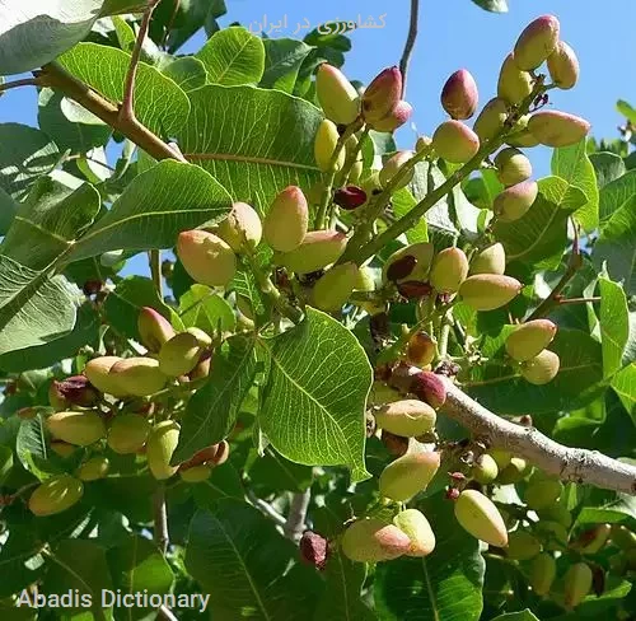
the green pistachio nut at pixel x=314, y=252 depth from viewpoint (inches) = 18
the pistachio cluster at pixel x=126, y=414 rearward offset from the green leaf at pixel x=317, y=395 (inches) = 3
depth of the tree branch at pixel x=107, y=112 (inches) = 19
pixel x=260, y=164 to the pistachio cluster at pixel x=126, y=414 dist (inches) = 4
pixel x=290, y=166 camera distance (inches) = 20
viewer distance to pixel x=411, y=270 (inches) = 20
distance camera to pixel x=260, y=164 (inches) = 20
